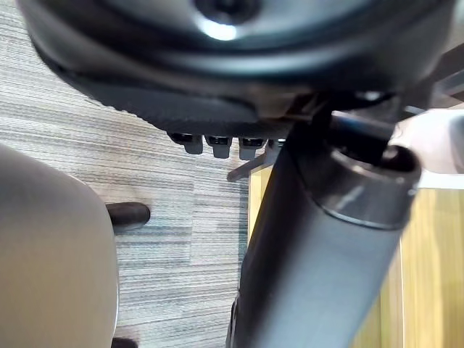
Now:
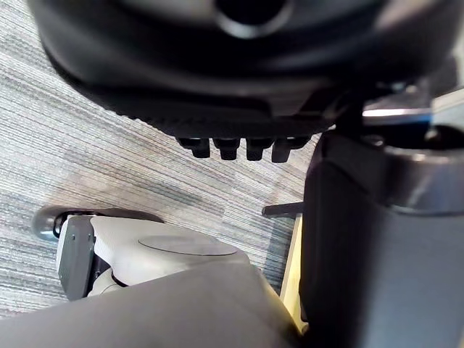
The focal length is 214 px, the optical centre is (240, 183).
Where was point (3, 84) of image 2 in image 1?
out of view
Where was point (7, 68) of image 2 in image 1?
out of view
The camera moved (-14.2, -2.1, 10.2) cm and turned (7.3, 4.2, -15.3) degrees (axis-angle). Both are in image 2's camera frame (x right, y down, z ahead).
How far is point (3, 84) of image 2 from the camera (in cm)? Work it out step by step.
In image 1: out of view, so can't triangulate
Depth by eye ≈ 32.7 cm
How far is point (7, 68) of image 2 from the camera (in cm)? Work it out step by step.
In image 1: out of view, so can't triangulate
Depth by eye ≈ 32.9 cm
